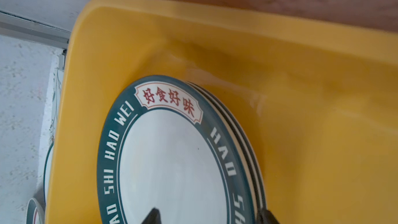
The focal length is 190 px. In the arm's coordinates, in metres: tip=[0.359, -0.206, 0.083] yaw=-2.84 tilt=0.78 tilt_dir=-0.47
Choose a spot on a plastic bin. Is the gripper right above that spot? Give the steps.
Plastic bin: at (355, 136)
Going straight down, the gripper lands at: (232, 203)
Error right in the image ≈ 0.061 m
Error up in the image ≈ 0.037 m
Image right, in the arm's axes = (cos(yaw), sin(yaw)) = (cos(-2.84), sin(-2.84)) = (-0.955, -0.297)
Image up, in the arm's axes = (-sin(yaw), cos(yaw)) = (0.297, -0.955)
Move = error right × image right + error up × image up = 0.061 × (-0.955, -0.297) + 0.037 × (0.297, -0.955) = (-0.047, -0.053) m
Target = tip + move = (0.359, -0.206) + (-0.047, -0.053) = (0.312, -0.259) m
Length of the move = √((-0.047)² + (-0.053)²) = 0.071 m
Lined up (within 0.02 m)? 0.071 ≥ 0.02, so no
